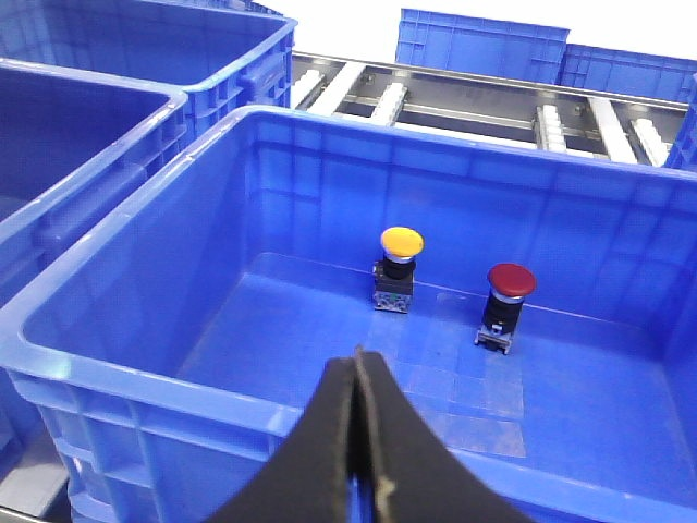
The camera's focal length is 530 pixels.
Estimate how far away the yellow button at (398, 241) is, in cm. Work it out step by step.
True size ≈ 3.5 cm
Edges: (381, 241), (423, 241)
Size in pixels = 423 − 381 = 42 px
Depth = focal length × true size / size in pixels = 530 × 3.5 / 42 = 44.2 cm
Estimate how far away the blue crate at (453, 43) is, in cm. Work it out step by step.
True size ≈ 33.7 cm
Edges: (399, 35), (561, 56)
Size in pixels = √((561 − 399)² + (56 − 35)²) = 163 px
Depth = focal length × true size / size in pixels = 530 × 33.7 / 163 = 109.6 cm
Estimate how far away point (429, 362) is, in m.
0.447
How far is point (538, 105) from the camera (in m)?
0.971
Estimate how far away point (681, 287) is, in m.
0.445
